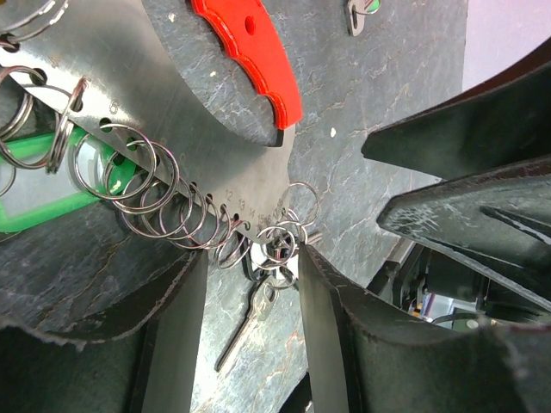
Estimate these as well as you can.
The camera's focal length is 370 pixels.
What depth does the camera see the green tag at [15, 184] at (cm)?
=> 8.8
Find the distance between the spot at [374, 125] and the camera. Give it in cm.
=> 29.9
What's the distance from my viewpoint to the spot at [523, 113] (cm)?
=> 17.8
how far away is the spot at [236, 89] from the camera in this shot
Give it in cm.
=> 15.7
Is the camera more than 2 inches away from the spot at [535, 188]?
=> Yes
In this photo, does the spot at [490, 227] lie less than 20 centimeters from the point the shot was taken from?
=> Yes
